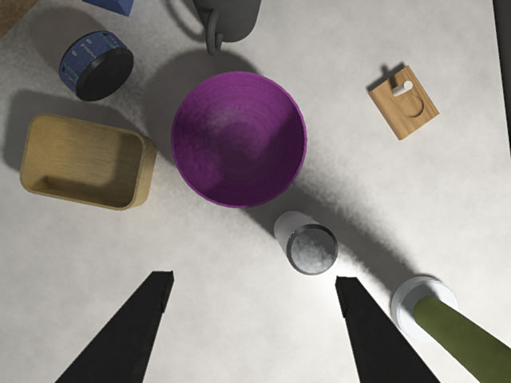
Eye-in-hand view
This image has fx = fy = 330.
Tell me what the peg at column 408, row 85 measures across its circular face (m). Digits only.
0.011
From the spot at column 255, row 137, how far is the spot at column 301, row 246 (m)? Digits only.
0.183
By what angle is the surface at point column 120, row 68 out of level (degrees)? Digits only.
90
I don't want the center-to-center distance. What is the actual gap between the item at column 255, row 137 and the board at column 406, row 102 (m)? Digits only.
0.121
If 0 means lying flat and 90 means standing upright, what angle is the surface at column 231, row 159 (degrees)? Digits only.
0
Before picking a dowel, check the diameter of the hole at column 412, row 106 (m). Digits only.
0.031
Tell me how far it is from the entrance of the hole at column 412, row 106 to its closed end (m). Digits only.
0.004
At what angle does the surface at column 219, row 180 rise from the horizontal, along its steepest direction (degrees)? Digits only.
45
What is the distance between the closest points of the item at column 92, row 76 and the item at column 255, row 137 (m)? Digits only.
0.088
